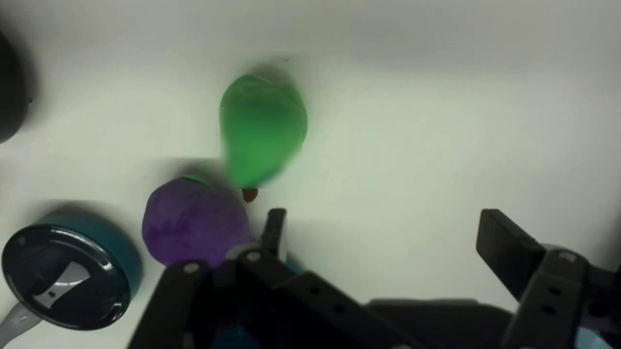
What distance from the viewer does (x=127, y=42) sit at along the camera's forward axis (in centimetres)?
26.8

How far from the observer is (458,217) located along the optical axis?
0.313 m

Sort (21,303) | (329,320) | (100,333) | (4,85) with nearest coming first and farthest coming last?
1. (329,320)
2. (4,85)
3. (21,303)
4. (100,333)

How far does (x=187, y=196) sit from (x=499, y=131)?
0.817 ft

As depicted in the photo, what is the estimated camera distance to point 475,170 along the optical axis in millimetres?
295

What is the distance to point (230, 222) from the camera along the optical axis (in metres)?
0.282

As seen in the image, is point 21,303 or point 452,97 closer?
point 452,97

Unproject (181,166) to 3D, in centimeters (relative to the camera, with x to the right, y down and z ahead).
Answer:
(-11.1, -0.8, 30.4)

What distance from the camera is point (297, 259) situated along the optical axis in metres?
0.336

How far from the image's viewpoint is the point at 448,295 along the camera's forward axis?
346mm

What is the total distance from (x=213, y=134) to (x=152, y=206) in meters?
0.075

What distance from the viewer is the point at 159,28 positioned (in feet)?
0.863

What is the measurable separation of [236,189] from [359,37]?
0.159 metres

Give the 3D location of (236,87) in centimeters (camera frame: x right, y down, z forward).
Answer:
(-5.1, -6.0, 24.2)

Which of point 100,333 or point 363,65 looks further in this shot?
point 100,333

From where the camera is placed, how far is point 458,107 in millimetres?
276

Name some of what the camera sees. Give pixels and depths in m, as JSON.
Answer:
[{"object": "lidded teal pan", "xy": [73, 276], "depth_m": 0.302}]

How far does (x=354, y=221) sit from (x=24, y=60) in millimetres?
294
